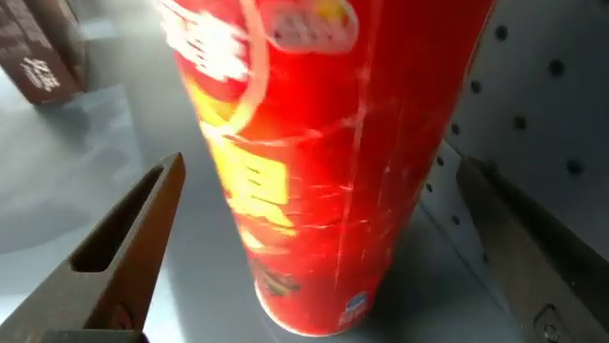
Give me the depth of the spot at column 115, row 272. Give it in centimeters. Around 7.5 centimeters
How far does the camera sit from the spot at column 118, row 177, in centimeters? Around 25.5 centimeters
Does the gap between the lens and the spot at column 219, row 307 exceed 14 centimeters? Yes
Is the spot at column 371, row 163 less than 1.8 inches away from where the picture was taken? No
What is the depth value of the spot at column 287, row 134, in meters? Around 0.068 meters
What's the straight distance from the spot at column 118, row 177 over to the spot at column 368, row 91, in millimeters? Around 244 millimeters
